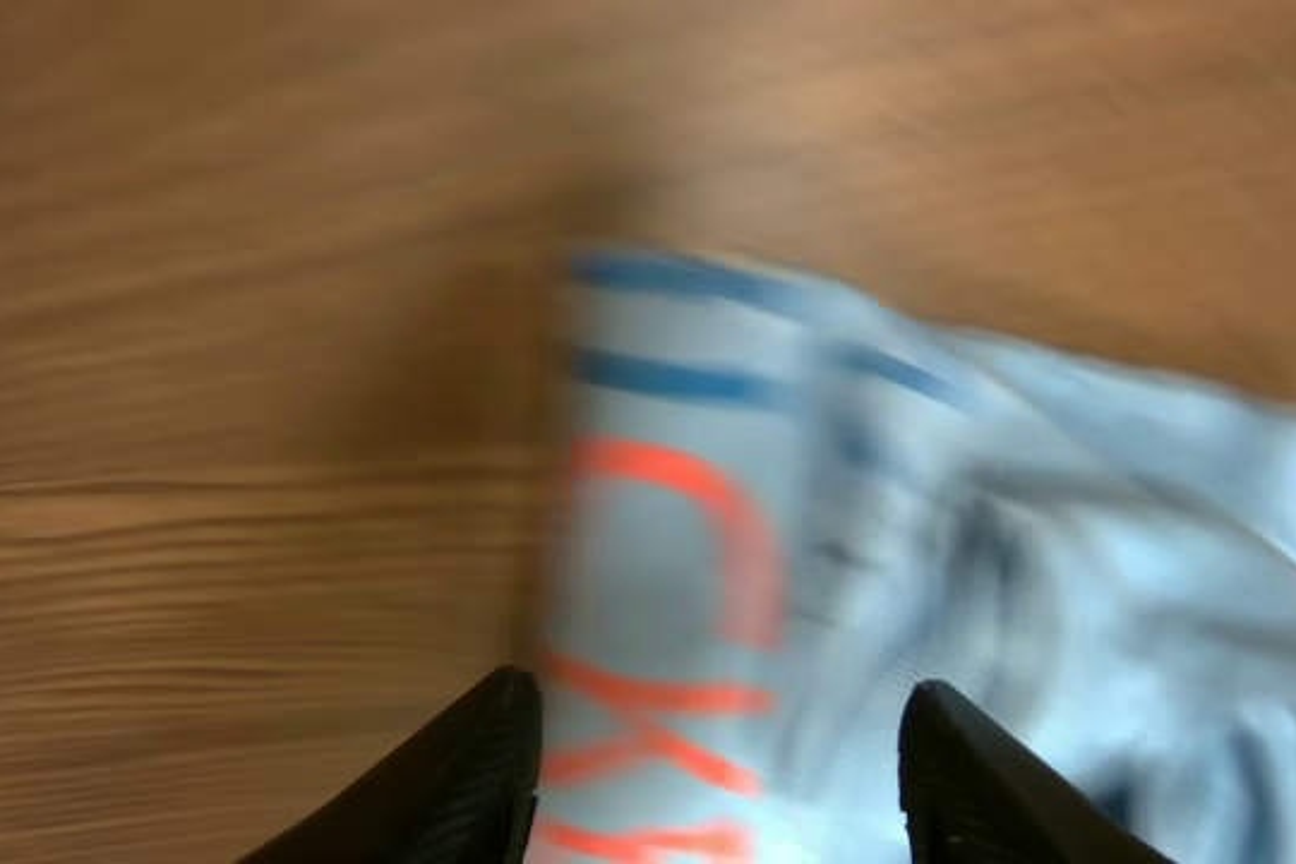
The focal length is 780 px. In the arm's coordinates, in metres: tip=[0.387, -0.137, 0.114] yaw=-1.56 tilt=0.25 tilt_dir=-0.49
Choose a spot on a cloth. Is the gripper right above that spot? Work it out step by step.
Cloth: pixel (1112, 529)
Where the gripper would land: (680, 507)
Offset right in the picture ≈ 0.123 m
Offset up in the picture ≈ -0.020 m
Picture right, in the arm's axes = (cos(yaw), sin(yaw)) = (cos(-1.56), sin(-1.56)) = (0.011, -1.000)
Picture up, in the arm's axes = (-sin(yaw), cos(yaw)) = (1.000, 0.011)
Move = offset right × picture right + offset up × picture up = 0.123 × (0.011, -1.000) + (-0.020) × (1.000, 0.011) = (-0.019, -0.123) m
Goal = tip + move = (0.387, -0.137) + (-0.019, -0.123) = (0.368, -0.260) m
Length of the move = √((-0.019)² + (-0.123)²) = 0.124 m
Lined up (within 0.02 m)? 0.124 ≥ 0.02, so no
